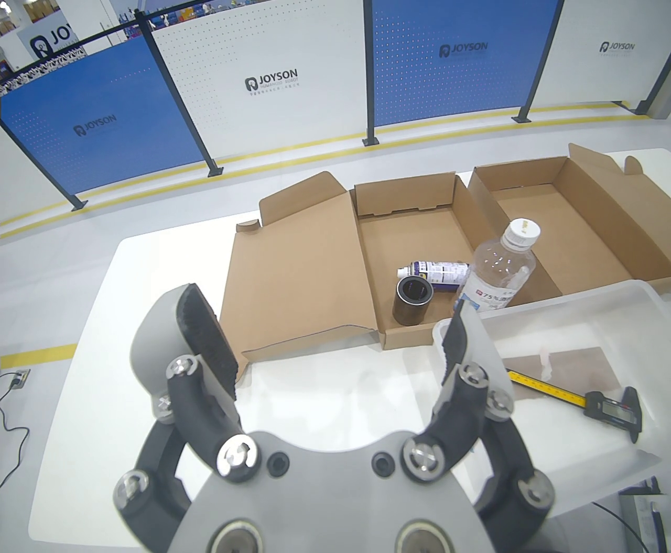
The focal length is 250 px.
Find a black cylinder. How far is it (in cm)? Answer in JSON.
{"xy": [413, 292], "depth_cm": 37.5}
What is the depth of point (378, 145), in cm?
219.8
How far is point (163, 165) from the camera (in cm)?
227.1
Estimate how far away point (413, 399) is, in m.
0.34
